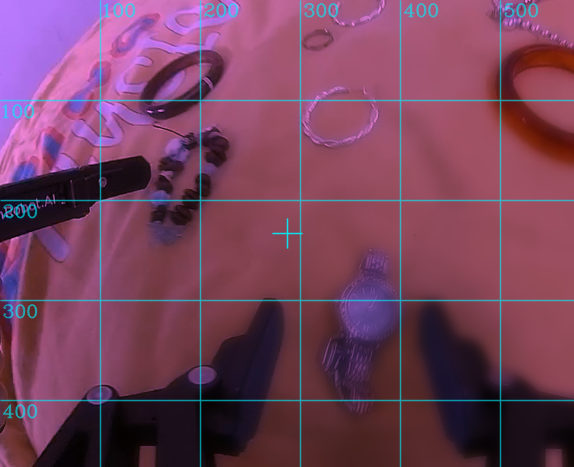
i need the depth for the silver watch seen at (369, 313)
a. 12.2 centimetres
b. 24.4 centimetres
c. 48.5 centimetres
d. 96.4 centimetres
a
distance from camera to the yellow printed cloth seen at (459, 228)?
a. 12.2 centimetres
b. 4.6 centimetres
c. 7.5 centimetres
a
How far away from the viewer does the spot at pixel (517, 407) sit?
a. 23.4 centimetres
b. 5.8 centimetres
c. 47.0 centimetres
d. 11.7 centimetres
b
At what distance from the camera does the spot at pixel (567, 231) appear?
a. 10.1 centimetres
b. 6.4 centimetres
a
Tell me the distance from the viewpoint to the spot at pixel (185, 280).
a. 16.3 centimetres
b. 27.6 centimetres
a
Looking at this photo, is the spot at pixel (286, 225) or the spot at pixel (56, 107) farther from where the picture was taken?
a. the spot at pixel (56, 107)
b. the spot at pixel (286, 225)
a
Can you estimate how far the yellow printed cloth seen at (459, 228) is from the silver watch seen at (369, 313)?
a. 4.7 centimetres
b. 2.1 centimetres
a
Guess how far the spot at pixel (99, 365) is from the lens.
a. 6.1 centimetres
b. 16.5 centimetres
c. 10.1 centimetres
b
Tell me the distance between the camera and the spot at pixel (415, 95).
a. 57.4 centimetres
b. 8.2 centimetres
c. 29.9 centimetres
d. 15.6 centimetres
d
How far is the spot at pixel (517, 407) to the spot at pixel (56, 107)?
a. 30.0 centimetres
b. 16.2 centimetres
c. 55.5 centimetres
c
